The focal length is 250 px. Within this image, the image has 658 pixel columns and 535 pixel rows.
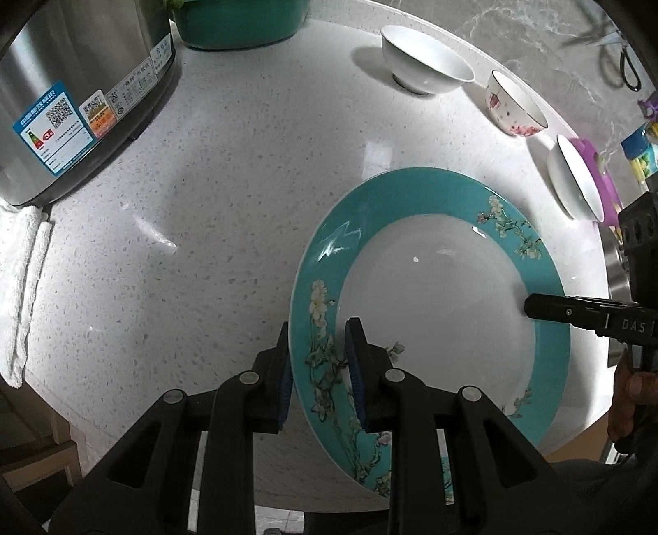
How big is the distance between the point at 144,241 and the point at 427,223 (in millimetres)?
190

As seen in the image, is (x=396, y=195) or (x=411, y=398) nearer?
(x=411, y=398)

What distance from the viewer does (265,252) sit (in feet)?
0.504

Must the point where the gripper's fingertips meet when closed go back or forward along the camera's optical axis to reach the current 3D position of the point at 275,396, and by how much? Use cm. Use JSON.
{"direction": "back", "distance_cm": 6.0}

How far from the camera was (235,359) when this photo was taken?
0.134 metres

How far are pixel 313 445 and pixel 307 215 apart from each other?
0.493 feet

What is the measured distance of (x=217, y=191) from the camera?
15.6 centimetres

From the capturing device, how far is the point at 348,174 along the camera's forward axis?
178 mm

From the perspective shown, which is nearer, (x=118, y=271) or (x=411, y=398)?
(x=411, y=398)

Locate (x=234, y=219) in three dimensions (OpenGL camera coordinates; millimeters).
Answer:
(-58, 29, -154)

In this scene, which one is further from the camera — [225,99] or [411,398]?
[225,99]

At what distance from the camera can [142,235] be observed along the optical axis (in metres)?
0.139

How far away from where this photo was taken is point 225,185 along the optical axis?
159 millimetres

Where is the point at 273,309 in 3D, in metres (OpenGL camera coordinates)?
(-0.030, -0.027, -0.146)

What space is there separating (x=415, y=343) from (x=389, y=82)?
264 mm

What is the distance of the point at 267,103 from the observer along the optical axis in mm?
182

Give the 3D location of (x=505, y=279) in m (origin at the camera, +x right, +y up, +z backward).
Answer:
(0.142, -0.012, -0.162)

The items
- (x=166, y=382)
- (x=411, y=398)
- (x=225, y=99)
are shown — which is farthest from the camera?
(x=225, y=99)

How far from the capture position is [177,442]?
0.048 m

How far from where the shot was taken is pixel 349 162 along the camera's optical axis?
0.594 ft

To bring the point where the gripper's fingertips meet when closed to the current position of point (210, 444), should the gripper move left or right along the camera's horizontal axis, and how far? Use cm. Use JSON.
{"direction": "left", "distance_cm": 2.9}

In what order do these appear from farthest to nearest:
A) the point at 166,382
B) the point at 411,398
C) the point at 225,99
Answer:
the point at 225,99, the point at 166,382, the point at 411,398

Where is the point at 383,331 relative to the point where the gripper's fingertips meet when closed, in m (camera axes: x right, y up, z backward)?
(0.036, -0.005, -0.014)

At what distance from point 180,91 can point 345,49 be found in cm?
19.8

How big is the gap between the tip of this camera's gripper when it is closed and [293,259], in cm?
4.9

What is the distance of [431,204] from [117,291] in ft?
0.717

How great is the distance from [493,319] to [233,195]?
20.9 cm
